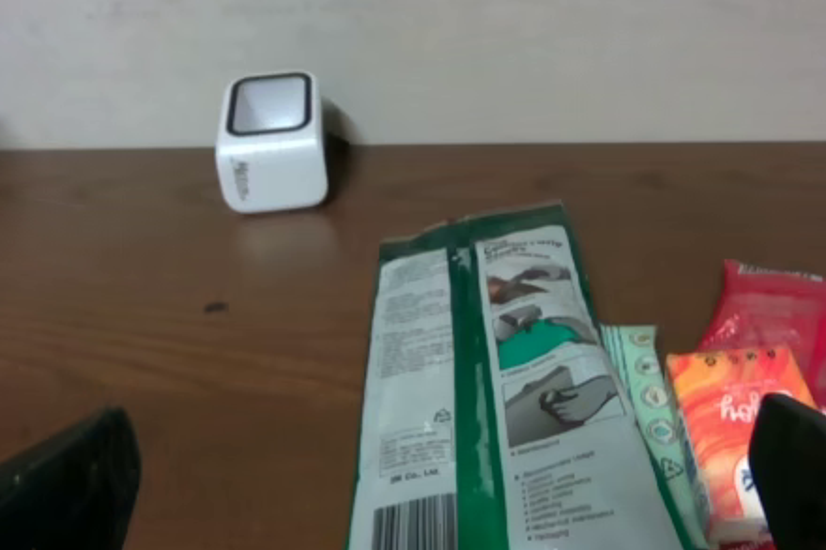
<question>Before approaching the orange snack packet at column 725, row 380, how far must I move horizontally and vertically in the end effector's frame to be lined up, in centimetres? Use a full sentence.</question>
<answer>To line the gripper up with the orange snack packet at column 725, row 380 in its own frame, it should move 12.2 cm right and 9.1 cm down.</answer>
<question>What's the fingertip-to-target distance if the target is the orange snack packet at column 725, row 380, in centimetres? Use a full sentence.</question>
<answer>The Euclidean distance from the gripper fingertips to the orange snack packet at column 725, row 380 is 20.4 cm.</answer>
